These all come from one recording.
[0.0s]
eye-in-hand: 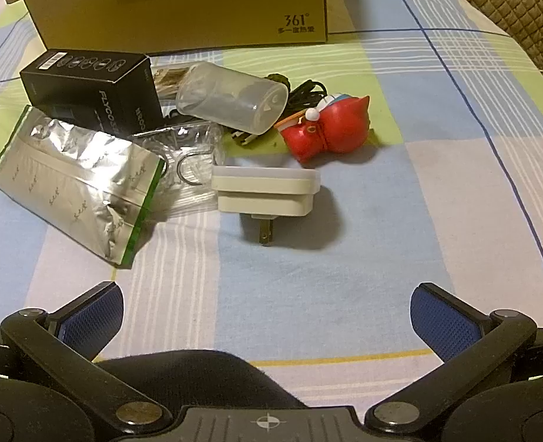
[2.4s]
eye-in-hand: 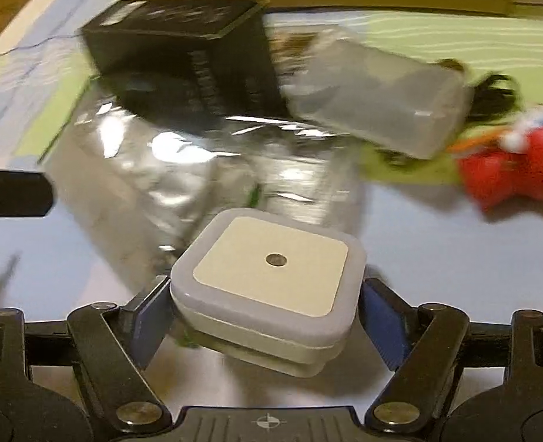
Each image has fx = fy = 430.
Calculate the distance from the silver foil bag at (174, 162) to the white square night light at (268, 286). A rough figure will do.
Around 101 mm.
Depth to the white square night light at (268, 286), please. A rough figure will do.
Around 115 mm.
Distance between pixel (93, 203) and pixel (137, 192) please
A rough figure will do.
Around 38 mm.
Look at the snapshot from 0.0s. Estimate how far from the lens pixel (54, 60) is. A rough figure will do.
Around 339 mm.
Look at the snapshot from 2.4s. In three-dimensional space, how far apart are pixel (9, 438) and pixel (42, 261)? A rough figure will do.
Around 234 mm.
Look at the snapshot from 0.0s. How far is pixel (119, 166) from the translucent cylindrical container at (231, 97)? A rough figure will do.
Around 96 mm.
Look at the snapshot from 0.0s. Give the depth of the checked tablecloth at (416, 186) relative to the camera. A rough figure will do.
Around 310 mm.
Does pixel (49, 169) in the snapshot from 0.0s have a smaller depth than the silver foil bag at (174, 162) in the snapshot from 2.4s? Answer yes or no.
No.
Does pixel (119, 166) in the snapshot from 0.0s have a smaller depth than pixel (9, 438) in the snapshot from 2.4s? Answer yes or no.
No.
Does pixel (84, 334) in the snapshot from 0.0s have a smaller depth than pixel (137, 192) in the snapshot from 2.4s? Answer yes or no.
Yes.
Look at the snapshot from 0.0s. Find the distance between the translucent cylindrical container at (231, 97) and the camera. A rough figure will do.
Around 315 mm.
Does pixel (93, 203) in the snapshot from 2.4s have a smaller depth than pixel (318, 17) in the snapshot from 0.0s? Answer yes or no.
Yes.
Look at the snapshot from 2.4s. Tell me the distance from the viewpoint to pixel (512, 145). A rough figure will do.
Around 164 mm.
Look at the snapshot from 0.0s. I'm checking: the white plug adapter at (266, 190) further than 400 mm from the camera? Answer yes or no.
No.
